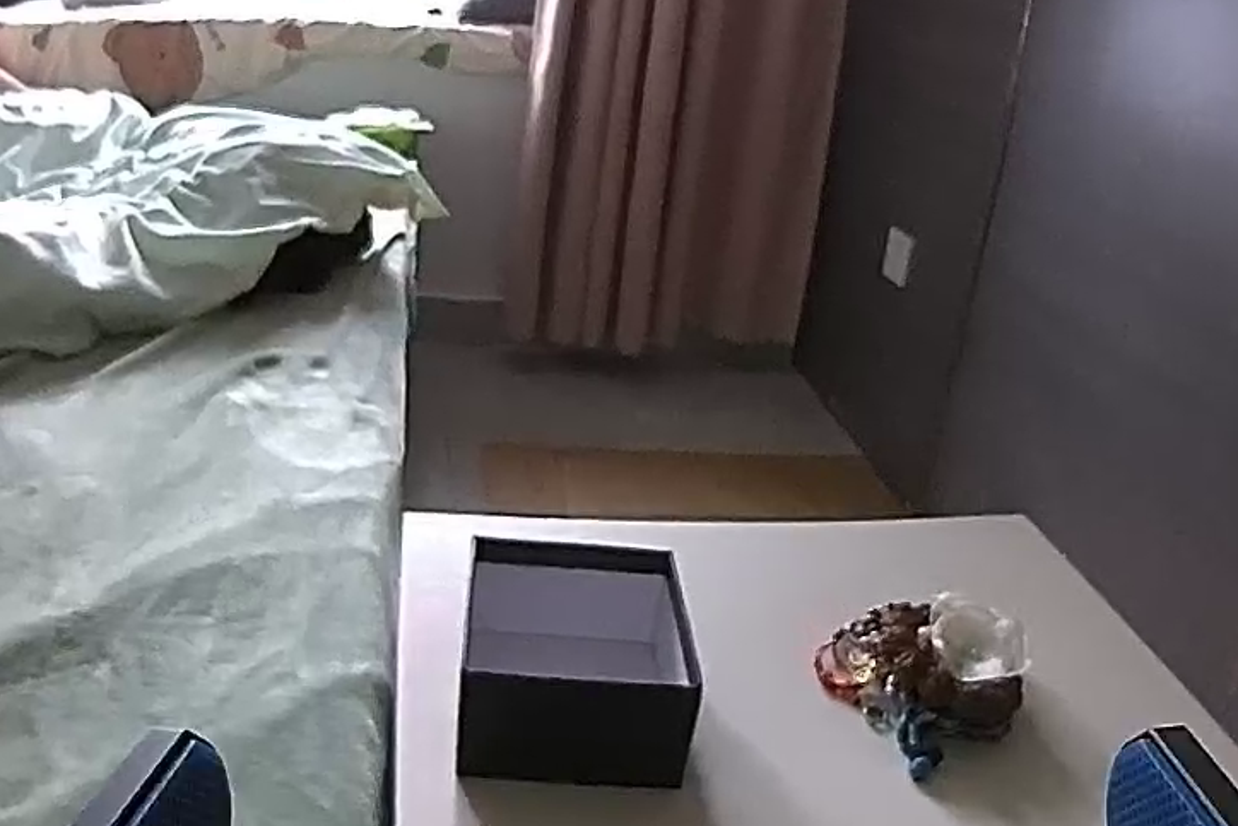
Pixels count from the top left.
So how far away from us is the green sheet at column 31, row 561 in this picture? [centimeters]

52.2 centimeters

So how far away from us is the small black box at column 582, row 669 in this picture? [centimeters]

45.3 centimeters

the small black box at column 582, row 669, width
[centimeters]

10.3 centimeters

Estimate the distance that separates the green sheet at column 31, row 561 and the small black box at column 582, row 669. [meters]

0.333 meters

